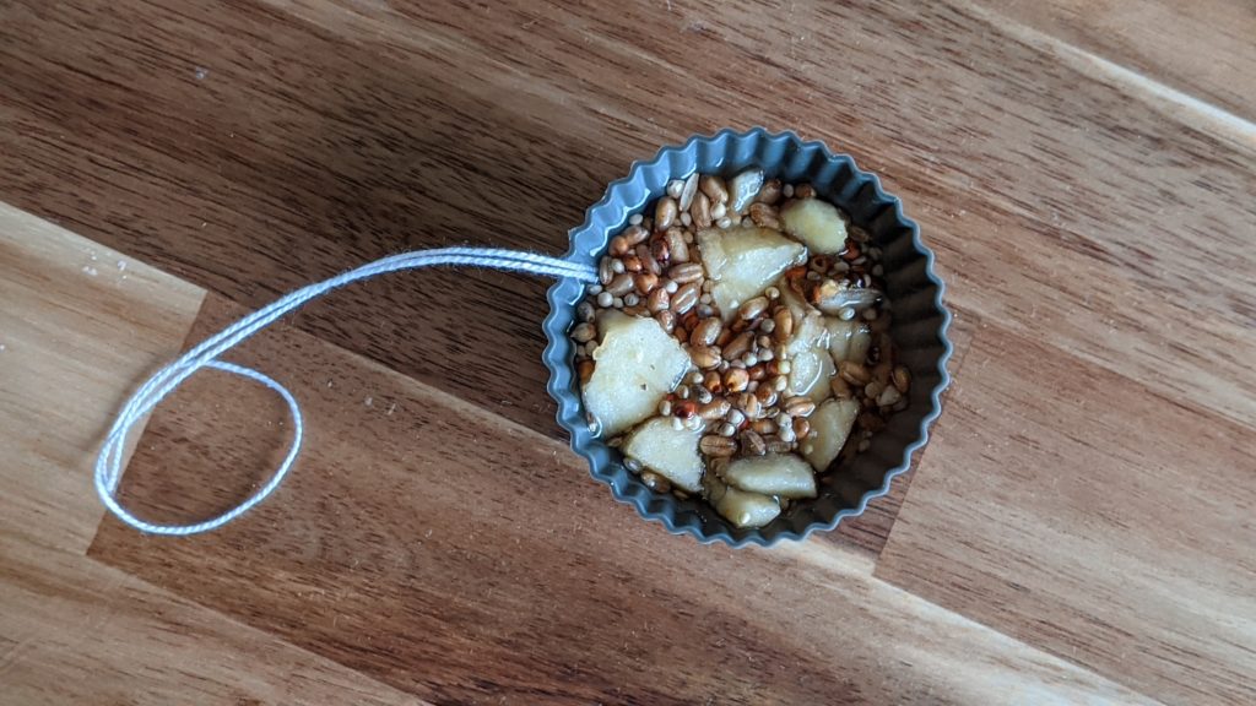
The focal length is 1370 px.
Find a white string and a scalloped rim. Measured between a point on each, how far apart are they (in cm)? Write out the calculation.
White string: pixel (254, 326), depth ≈ 24.7 cm
Scalloped rim: pixel (572, 402), depth ≈ 23.3 cm
Difference in the image plane ≈ 5.9 cm
Depth difference = 24.7 − 23.3 = 1.4 cm
Distance = √(difference in the image plane² + depth difference²) = √(5.9² + 1.4²) = 6.1 cm
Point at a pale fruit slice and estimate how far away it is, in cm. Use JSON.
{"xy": [631, 370], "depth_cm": 23.4}
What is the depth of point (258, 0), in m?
0.26
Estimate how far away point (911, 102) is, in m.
0.26
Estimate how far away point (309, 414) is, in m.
0.26
